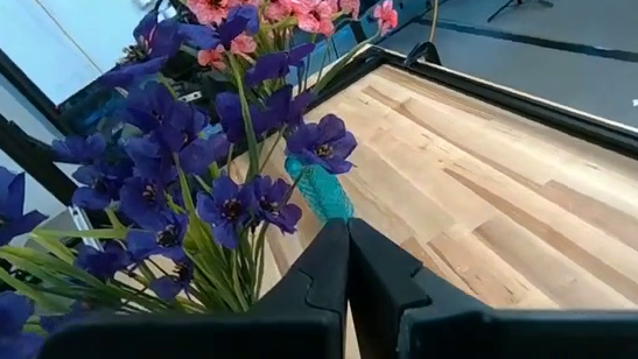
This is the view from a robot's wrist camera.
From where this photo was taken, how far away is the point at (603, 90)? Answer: Approximately 173.4 cm.
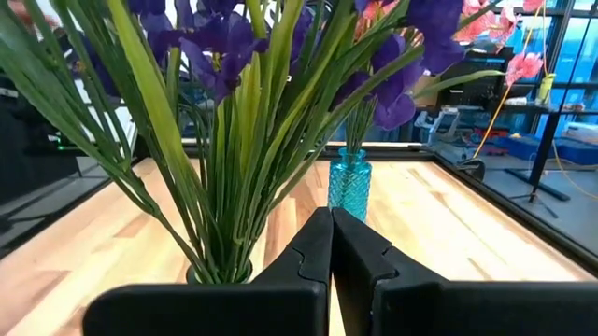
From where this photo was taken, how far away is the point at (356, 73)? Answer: Approximately 10.1 cm.
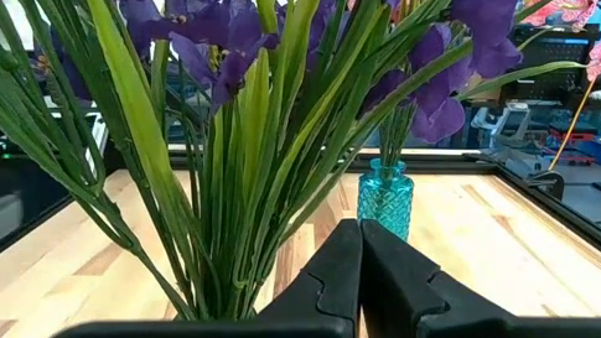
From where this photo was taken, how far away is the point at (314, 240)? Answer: Approximately 51.1 cm.
